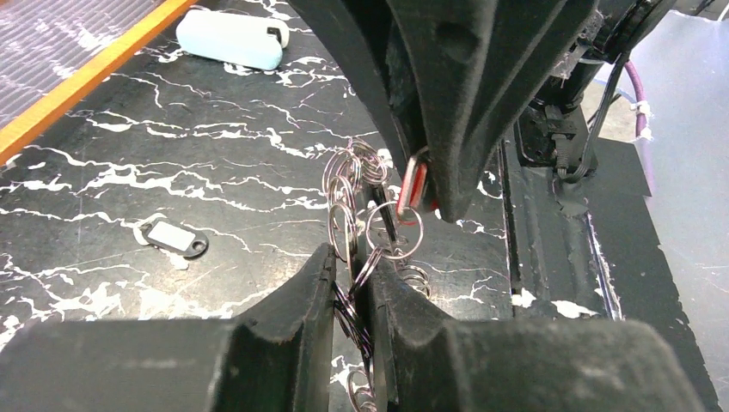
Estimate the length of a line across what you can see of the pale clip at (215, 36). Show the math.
Real span: about 10.8 cm
Edges: (175, 30), (284, 47)
Apparent span = sqrt((284 - 175)^2 + (47 - 30)^2) = 110 px
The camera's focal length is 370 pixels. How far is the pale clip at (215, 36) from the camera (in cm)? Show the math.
Distance from the camera = focal length * real span / apparent span = 370 * 10.8 / 110 = 36.3 cm
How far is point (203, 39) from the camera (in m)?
0.36
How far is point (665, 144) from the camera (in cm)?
36.2
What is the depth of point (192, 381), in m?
0.03
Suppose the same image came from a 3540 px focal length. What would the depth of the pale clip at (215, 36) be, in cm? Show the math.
Distance from the camera = focal length * real span / apparent span = 3540 * 10.8 / 110 = 347.6 cm
